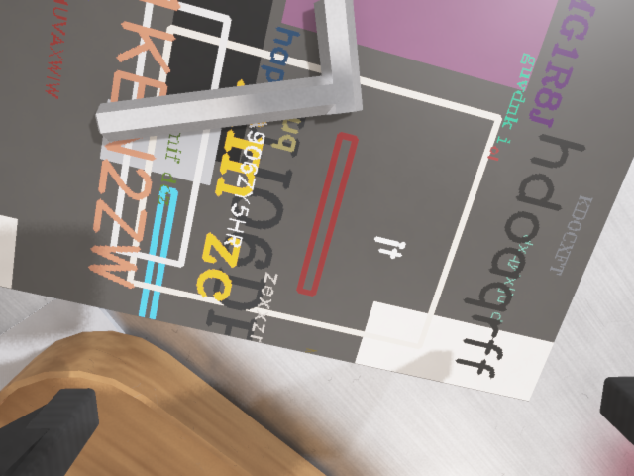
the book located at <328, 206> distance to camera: 133 mm.
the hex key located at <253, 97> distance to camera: 117 mm.
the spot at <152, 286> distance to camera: 138 mm.
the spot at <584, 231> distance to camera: 137 mm.
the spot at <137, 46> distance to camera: 120 mm.
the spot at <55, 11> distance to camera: 118 mm.
